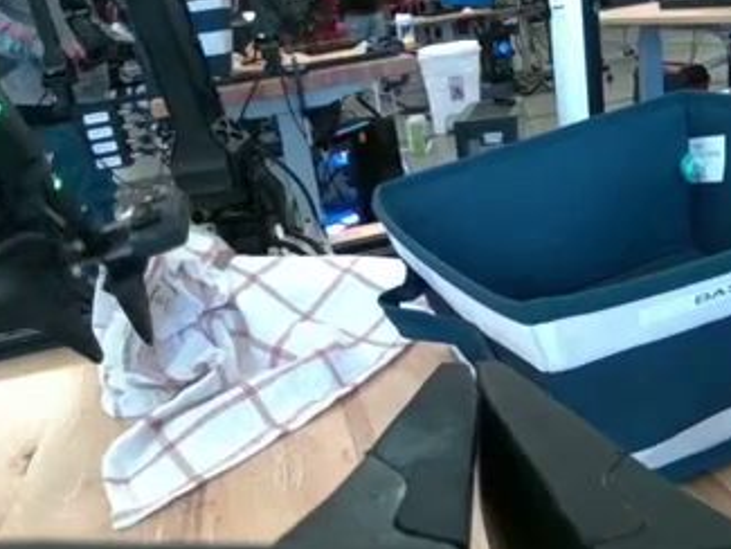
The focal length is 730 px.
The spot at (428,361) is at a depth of 21.9 in.
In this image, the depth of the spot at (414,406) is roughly 3.5 in.
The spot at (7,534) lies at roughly 17.6 in from the camera.
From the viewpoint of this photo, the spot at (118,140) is 87.8 in away.
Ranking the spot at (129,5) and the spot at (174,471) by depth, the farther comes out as the spot at (129,5).
